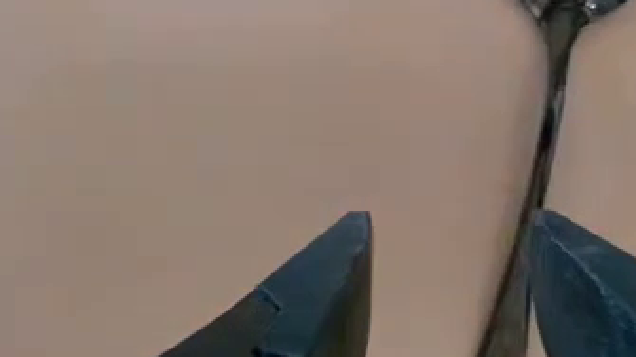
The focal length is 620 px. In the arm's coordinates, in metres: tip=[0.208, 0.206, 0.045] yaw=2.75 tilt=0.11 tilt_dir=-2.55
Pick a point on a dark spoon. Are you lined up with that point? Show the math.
Dark spoon: at (562, 86)
Where the gripper would land: (432, 143)
Gap right in the picture ≈ 0.035 m
Gap up in the picture ≈ 0.015 m
Picture right, in the arm's axes = (cos(yaw), sin(yaw)) = (cos(2.75), sin(2.75)) = (-0.924, 0.382)
Picture up, in the arm's axes = (-sin(yaw), cos(yaw)) = (-0.382, -0.924)
Move = gap right × picture right + gap up × picture up = 0.035 × (-0.924, 0.382) + 0.015 × (-0.382, -0.924) = (-0.038, 0.000) m
New position = tip + move = (0.208, 0.206) + (-0.038, 0.000) = (0.170, 0.206) m
Distance to move = √((-0.038)² + 0.000²) = 0.038 m
Lined up (within 0.02 m)? 0.038 ≥ 0.02, so no
